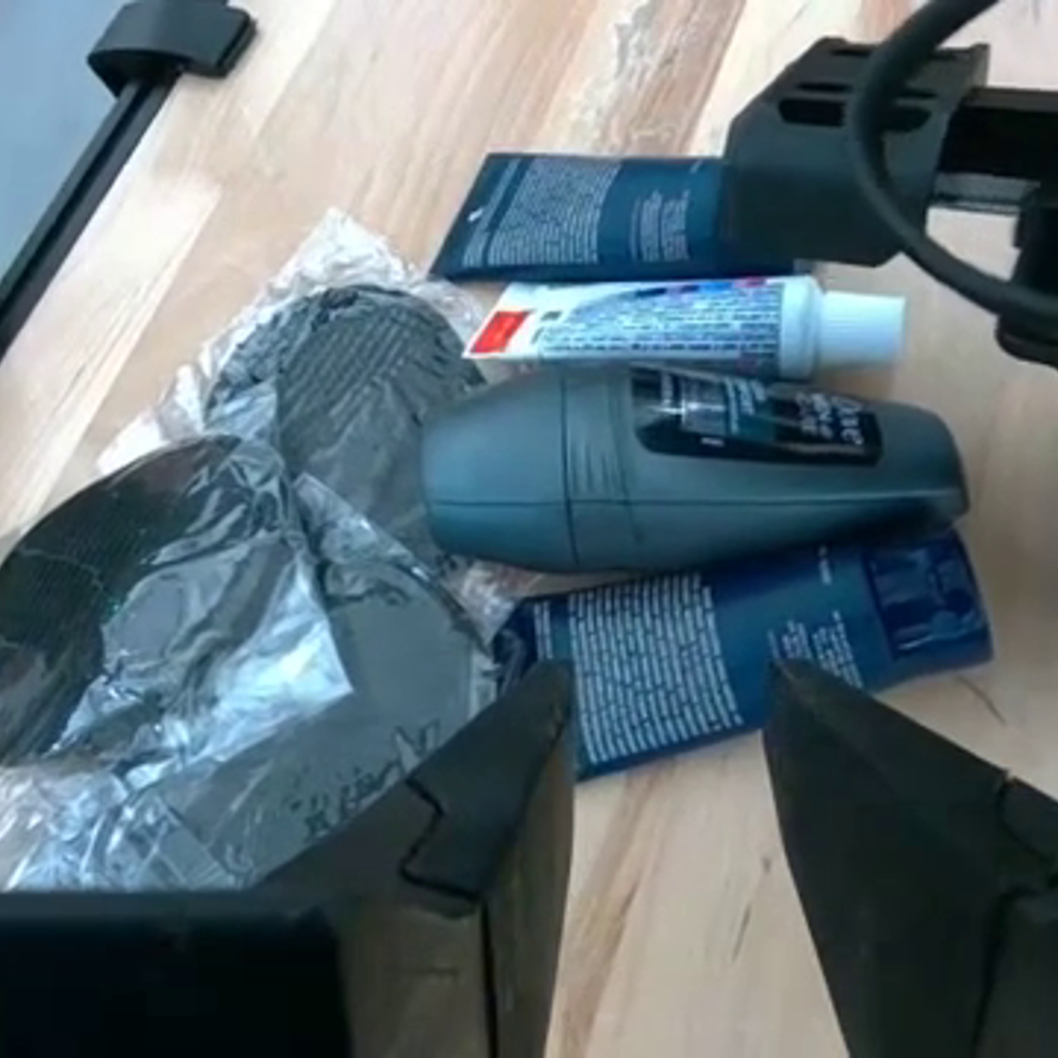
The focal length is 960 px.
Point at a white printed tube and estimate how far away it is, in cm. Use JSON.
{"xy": [686, 318], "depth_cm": 21.9}
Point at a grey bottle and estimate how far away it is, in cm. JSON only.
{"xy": [674, 477], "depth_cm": 18.3}
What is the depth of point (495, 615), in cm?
21.7
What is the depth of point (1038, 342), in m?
0.142
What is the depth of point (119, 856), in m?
0.193
